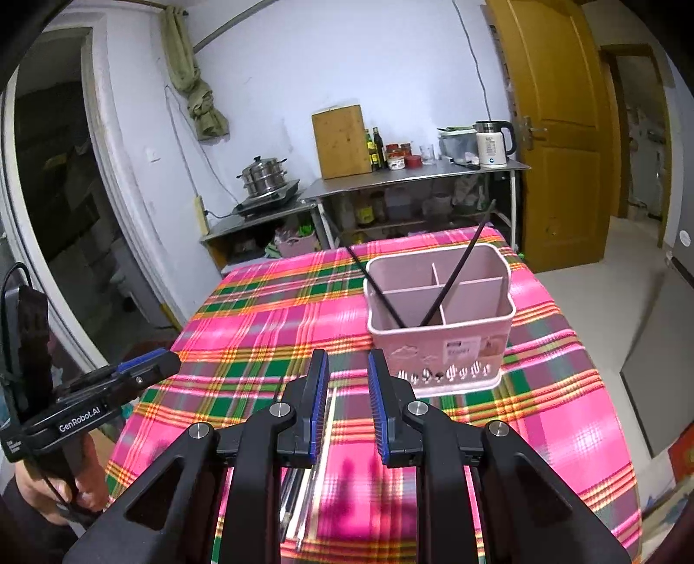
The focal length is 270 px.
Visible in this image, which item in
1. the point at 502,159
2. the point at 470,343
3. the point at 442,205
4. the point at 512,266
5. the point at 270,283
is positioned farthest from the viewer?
the point at 442,205

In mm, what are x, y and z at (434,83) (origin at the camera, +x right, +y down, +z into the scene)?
(539, -1258, 1186)

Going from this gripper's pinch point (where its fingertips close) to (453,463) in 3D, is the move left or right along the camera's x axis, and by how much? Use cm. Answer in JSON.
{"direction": "right", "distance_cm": 2.7}

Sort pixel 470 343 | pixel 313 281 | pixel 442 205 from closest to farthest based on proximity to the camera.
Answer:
1. pixel 470 343
2. pixel 313 281
3. pixel 442 205

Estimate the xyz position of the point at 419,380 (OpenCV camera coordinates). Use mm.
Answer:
(83, 100, 283)

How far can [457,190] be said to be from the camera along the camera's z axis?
4.664ft

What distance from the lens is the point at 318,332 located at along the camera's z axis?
43.4cm

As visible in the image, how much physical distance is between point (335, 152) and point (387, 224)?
55.4 centimetres

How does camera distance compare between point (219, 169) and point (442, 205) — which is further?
point (219, 169)

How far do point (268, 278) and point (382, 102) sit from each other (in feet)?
4.423

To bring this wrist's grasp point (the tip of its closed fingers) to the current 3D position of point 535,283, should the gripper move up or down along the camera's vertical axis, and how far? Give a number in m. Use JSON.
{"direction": "up", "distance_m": 0.052}

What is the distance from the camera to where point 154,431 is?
314 mm

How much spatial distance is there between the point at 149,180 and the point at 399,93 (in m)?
1.489

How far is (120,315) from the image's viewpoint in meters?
2.369

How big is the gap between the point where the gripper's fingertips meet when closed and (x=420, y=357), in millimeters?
153

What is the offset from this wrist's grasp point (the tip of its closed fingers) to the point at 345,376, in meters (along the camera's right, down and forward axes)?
(-0.002, 0.077, 0.218)

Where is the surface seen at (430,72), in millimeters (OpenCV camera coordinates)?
(512, -1324, 1146)

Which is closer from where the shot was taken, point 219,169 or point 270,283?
point 270,283

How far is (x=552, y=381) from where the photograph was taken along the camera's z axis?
23.8cm

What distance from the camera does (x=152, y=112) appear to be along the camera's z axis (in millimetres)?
923

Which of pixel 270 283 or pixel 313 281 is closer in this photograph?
pixel 313 281

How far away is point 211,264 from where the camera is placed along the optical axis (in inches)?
58.89

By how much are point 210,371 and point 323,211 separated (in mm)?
1051

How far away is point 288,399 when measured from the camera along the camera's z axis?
89 millimetres

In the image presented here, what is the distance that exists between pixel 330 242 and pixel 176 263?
0.853 metres

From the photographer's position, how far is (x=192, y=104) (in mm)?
1180

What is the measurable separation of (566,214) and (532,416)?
160.6 centimetres
